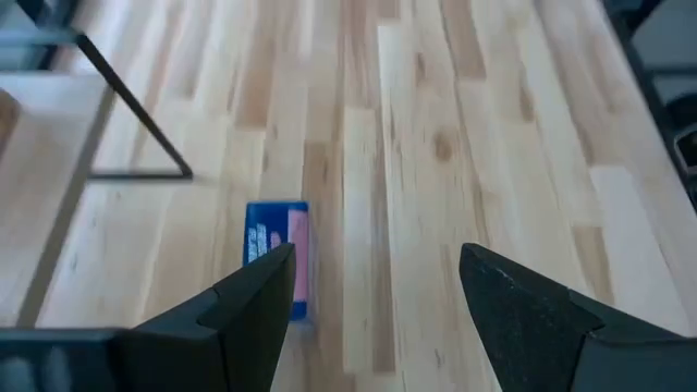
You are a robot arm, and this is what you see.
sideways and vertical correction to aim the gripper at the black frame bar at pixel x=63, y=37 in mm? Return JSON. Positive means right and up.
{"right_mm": -183, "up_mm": 75}
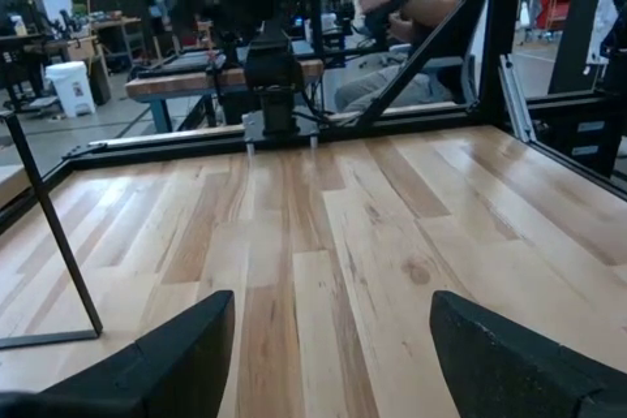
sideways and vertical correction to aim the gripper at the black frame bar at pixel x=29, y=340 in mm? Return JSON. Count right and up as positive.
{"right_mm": -233, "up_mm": -141}
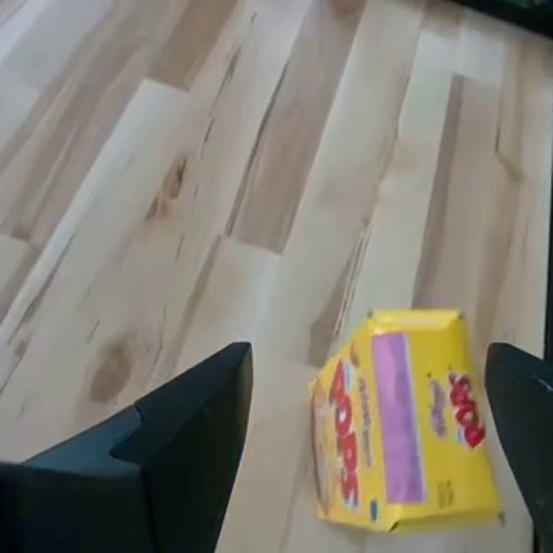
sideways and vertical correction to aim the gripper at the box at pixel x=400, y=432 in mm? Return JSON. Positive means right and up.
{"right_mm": 12, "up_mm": -46}
